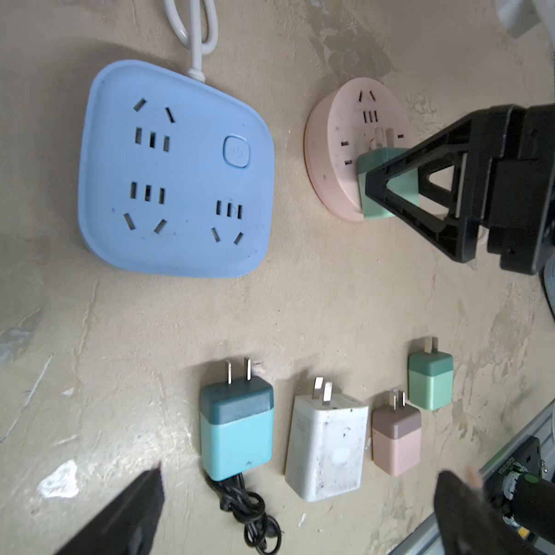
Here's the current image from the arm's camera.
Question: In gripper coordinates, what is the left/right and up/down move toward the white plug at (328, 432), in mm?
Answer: Go 18 mm right and 104 mm down.

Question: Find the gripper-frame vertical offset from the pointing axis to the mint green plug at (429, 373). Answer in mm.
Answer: Move the gripper 131 mm down.

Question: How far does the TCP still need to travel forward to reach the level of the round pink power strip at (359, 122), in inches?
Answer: I'd say 8.2 in.

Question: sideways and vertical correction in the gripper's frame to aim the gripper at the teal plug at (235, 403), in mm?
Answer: Shift 39 mm left and 61 mm down.

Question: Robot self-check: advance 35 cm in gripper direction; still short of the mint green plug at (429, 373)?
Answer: No.

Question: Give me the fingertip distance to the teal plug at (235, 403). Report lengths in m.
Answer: I estimate 0.099 m.

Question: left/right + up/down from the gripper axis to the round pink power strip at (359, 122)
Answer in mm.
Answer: You'd move 45 mm right and 75 mm up.

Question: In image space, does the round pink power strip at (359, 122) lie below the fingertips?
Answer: No.

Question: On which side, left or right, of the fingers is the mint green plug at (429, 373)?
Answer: Going by the photo, right.

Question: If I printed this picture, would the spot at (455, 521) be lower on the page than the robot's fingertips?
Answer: Yes.

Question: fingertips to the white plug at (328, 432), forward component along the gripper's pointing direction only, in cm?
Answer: The white plug at (328, 432) is 8.2 cm ahead.

